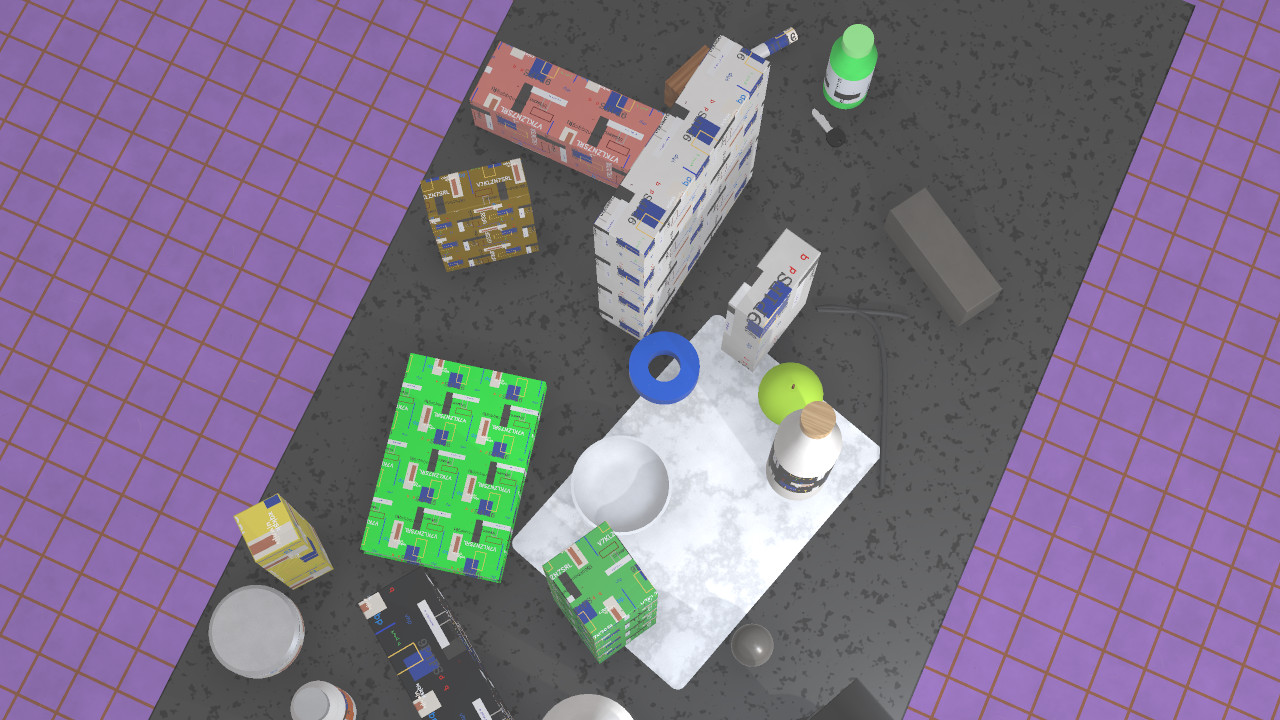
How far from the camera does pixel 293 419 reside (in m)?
2.65

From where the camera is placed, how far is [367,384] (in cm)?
185.6

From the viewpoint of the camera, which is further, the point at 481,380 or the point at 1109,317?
the point at 1109,317

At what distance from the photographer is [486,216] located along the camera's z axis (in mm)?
1755

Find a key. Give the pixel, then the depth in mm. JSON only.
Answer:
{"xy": [830, 131], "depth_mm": 1918}

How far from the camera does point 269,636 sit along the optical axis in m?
1.76

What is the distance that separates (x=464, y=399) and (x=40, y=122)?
122.9 cm

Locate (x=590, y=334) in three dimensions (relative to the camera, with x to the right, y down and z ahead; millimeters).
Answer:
(-49, -25, 1869)

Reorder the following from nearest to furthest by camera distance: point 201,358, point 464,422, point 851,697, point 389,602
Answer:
1. point 851,697
2. point 389,602
3. point 464,422
4. point 201,358

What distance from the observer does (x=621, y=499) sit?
1823mm

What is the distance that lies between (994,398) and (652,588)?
1.507 ft

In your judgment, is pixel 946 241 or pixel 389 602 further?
pixel 946 241

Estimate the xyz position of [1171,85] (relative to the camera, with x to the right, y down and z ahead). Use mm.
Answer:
(780, -403, 2771)

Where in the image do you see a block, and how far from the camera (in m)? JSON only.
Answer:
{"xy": [941, 256], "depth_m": 1.830}

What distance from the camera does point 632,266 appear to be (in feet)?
5.39

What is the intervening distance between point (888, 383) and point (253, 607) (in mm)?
647

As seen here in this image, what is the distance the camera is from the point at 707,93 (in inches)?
63.96

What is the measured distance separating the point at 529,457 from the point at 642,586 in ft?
0.94

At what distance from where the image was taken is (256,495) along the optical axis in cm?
261.9
